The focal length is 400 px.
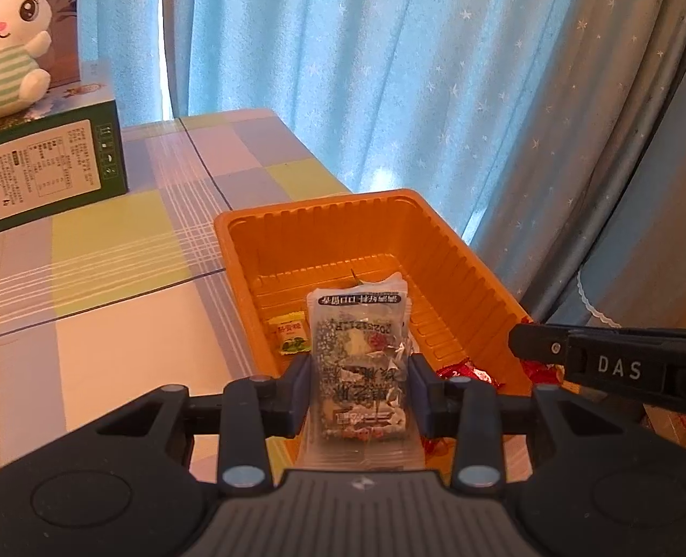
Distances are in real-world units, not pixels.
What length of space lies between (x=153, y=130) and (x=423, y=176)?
2.054 feet

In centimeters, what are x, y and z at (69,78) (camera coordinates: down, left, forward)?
(-26.6, 37.8, 40.5)

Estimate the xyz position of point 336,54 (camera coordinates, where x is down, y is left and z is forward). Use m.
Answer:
(-0.437, 0.017, 0.702)

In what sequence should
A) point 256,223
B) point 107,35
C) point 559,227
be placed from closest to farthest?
point 256,223 → point 107,35 → point 559,227

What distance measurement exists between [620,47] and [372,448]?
1100 mm

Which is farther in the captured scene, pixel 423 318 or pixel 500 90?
pixel 500 90

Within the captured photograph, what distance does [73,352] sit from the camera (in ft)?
0.954

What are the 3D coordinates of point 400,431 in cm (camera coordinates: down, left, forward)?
(5.4, -2.0, 13.4)

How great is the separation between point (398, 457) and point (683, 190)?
103.4 centimetres

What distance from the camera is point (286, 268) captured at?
395 mm

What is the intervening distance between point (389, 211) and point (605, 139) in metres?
0.883

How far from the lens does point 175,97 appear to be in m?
0.636

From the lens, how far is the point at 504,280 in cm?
129.3

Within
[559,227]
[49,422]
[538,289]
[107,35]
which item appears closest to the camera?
[49,422]

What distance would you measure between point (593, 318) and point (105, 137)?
4.059ft

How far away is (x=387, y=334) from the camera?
0.153 meters

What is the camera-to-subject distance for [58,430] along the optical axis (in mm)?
239

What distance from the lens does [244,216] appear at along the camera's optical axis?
1.154ft

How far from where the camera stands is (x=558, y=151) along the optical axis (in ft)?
3.219

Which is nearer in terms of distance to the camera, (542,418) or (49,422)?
(542,418)

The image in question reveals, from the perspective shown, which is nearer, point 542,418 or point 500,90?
point 542,418

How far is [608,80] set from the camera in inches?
30.67

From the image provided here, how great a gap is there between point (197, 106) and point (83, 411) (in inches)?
24.70
